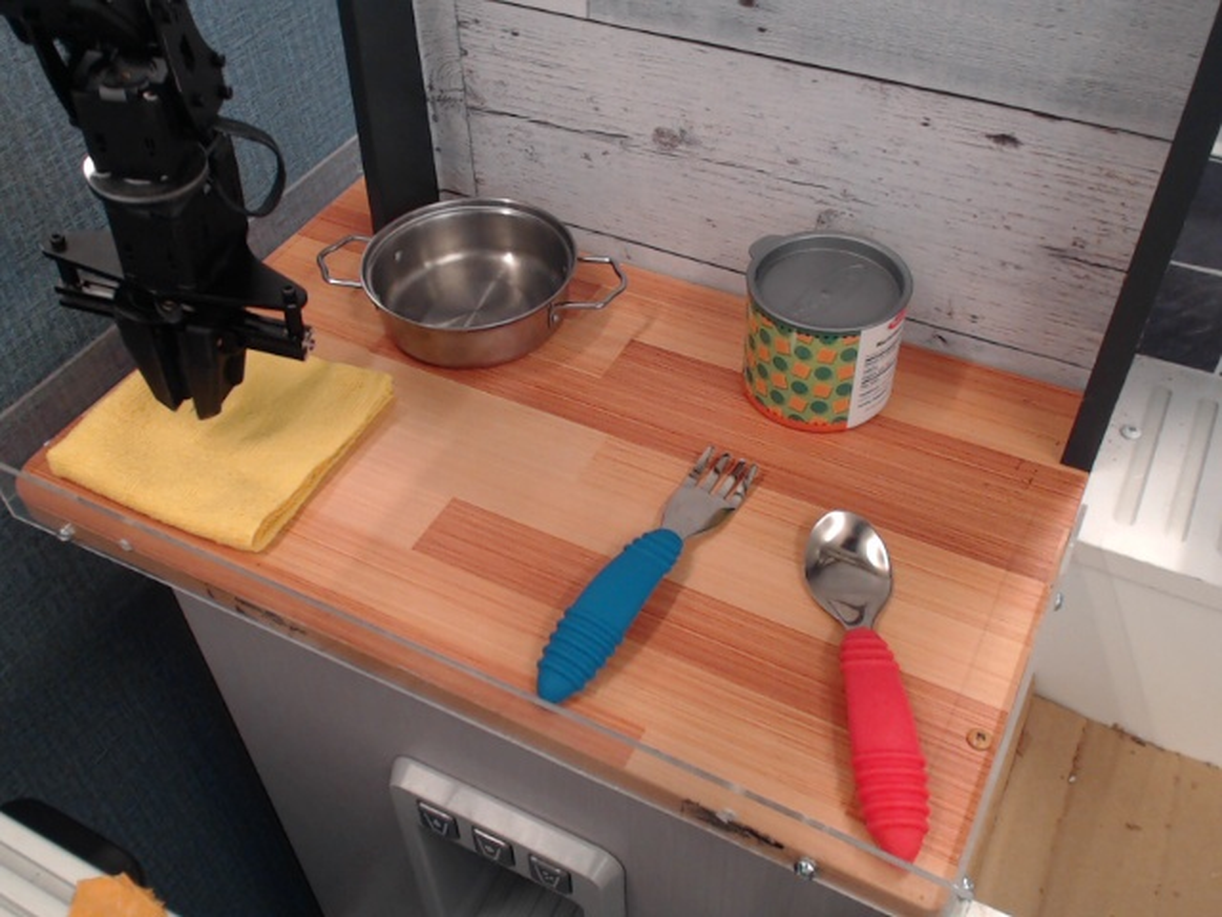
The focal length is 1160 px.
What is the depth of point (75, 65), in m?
0.382
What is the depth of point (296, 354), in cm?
44.5
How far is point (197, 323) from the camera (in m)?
0.436
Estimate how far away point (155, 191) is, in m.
0.391
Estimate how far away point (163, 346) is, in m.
0.455
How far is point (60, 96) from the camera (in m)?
0.374
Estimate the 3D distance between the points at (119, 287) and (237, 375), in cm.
5.8
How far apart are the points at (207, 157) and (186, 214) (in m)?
0.023
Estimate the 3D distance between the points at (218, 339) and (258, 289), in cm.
2.6
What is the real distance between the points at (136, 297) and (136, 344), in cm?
1.9
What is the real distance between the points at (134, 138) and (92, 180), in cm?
2.5
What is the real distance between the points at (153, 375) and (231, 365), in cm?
3.1
